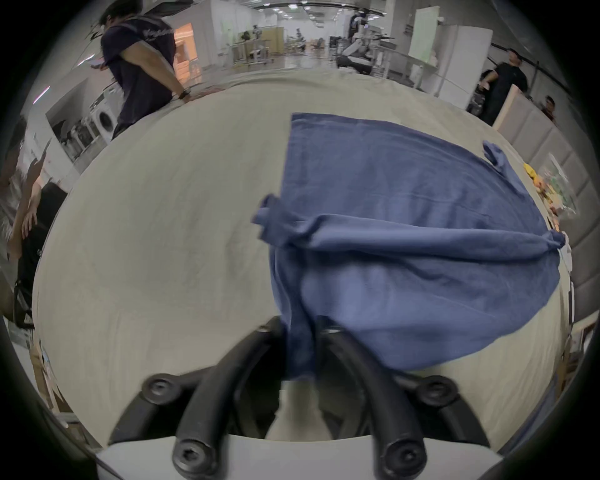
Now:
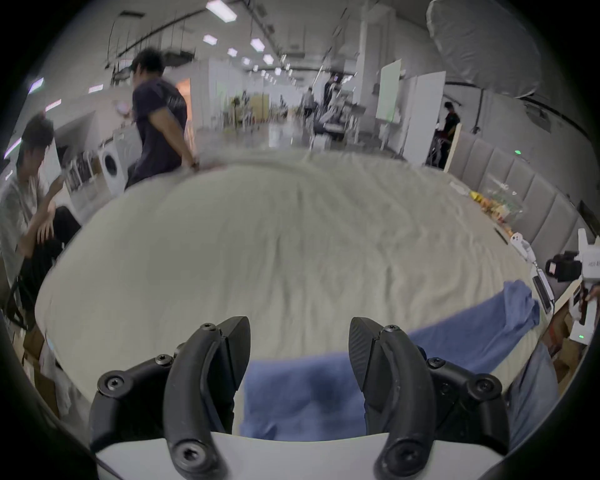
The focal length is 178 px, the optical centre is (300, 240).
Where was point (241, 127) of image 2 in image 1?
[252, 60]
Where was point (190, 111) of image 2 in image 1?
[194, 51]
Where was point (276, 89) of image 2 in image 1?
[291, 23]
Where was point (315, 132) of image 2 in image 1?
[338, 65]
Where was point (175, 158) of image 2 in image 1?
[163, 94]
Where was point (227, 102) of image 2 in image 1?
[236, 38]
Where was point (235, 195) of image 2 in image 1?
[226, 119]
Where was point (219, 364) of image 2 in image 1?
on the gripper
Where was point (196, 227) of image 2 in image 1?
[158, 176]
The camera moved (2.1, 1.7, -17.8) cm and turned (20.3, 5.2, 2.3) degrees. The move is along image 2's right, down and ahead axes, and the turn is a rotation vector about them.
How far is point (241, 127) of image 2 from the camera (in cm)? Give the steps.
Match in image 1: (252, 60)
Lens distortion: too large to triangulate
Depth ≈ 503.8 cm
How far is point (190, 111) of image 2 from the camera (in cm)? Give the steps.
Match in image 1: (194, 51)
Lens distortion: too large to triangulate
Depth ≈ 452.9 cm
